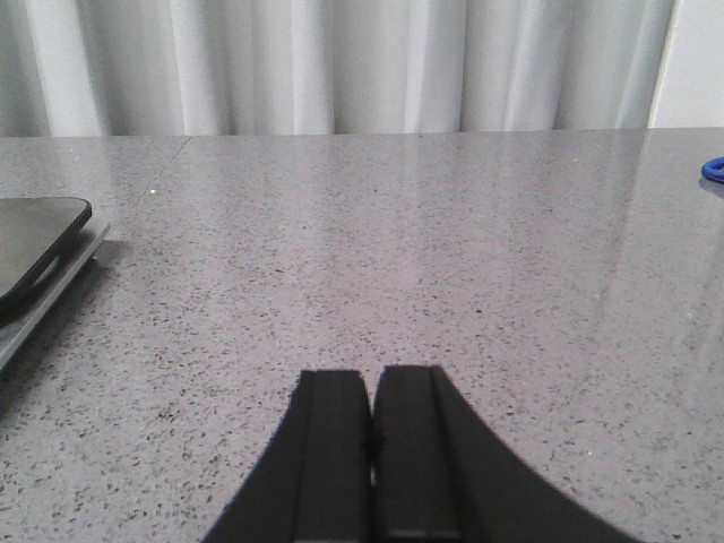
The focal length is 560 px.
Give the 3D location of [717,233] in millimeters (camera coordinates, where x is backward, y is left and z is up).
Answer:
(-411, -263, 18)

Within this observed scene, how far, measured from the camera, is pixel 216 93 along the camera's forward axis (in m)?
0.67

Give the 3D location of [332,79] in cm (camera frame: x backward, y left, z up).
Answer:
(-67.8, 3.2, 21.7)

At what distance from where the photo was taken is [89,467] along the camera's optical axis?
0.21 m

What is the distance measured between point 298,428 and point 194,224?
36.0 centimetres

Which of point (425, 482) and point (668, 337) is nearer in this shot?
point (425, 482)

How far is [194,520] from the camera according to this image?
19.1 cm

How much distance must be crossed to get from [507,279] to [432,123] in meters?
0.40

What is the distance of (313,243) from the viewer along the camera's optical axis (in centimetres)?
39.4

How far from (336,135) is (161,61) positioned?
223 millimetres

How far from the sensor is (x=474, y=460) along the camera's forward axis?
78 mm

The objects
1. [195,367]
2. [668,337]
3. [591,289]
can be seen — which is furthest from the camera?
[591,289]

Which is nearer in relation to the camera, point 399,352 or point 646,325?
point 399,352

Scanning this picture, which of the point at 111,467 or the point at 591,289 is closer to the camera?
the point at 111,467

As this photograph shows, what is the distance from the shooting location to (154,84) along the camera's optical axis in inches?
26.44

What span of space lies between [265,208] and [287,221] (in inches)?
1.37

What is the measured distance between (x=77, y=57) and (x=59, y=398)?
0.51 metres

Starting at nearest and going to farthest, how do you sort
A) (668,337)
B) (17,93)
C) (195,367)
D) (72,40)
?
(195,367) < (668,337) < (72,40) < (17,93)

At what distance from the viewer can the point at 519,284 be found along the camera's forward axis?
341 millimetres

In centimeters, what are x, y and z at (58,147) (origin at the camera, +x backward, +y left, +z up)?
(-61.7, 33.0, 12.2)

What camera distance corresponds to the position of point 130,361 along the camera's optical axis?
0.27m

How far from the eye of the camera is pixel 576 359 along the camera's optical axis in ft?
0.90

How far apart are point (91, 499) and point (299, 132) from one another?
0.55 m
